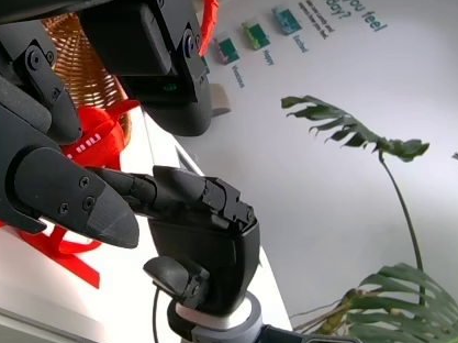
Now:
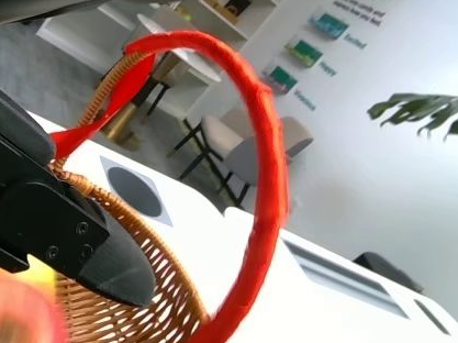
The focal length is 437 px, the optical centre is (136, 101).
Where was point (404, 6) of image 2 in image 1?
[352, 30]
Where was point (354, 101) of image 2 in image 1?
[276, 90]
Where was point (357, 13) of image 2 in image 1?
[313, 21]
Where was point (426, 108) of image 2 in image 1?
[324, 113]
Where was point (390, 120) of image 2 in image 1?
[295, 113]
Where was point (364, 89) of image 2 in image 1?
[288, 83]
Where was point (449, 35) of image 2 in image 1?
[372, 69]
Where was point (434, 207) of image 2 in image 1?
[297, 197]
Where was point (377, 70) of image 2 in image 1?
[306, 75]
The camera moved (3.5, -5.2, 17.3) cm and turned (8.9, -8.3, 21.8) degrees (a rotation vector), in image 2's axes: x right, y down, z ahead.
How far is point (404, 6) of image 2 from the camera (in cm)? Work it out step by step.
Match in image 1: (352, 30)
Lens distortion: small
With the camera's turn undone = (352, 30) rotated by (-8.9, 8.3, -21.8) degrees = (396, 3)
Disparity in x = 396 - 404 = -8 px, too small to triangulate
Depth by eye ≈ 292.0 cm
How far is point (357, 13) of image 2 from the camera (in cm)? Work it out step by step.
Match in image 1: (313, 21)
Lens distortion: small
With the camera's turn undone = (313, 21) rotated by (-8.9, 8.3, -21.8) degrees = (351, 11)
Disparity in x = 351 - 357 = -6 px, too small to triangulate
Depth by eye ≈ 319.3 cm
